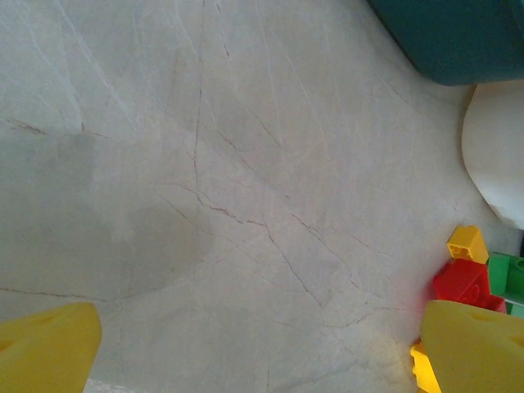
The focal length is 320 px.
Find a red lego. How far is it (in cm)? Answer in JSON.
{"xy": [463, 282], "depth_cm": 21.4}
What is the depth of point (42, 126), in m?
0.10
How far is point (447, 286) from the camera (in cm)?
21.7
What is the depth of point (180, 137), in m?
0.12
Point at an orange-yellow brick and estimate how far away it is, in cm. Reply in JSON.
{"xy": [467, 245], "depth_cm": 22.7}
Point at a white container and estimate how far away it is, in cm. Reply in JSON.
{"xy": [494, 120], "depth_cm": 20.5}
